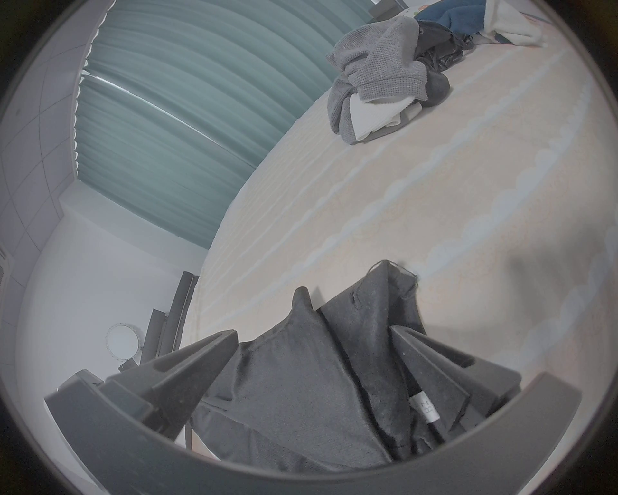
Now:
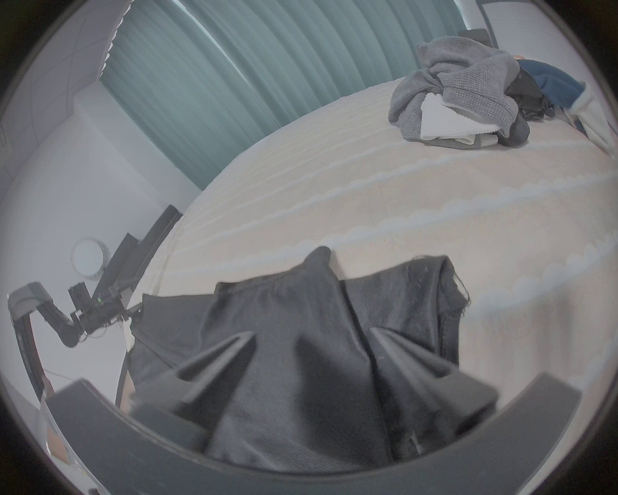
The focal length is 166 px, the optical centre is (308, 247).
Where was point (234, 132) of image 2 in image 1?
[217, 187]
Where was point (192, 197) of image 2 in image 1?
[201, 258]
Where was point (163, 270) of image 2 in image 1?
[198, 330]
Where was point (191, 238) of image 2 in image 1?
[213, 294]
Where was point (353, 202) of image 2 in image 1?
[321, 219]
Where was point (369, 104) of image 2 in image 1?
[317, 120]
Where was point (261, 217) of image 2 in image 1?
[261, 256]
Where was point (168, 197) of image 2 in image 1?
[180, 264]
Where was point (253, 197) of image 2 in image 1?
[251, 241]
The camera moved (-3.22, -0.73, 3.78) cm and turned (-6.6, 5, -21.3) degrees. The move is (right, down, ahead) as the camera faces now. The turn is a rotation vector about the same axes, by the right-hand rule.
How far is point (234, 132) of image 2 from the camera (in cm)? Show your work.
Same point in image 1: (217, 187)
Lens distortion: too large to triangulate
Depth by eye ~ 134.6 cm
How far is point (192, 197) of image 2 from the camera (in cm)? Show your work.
Same point in image 1: (201, 258)
Lens distortion: too large to triangulate
Depth by eye ~ 201.9 cm
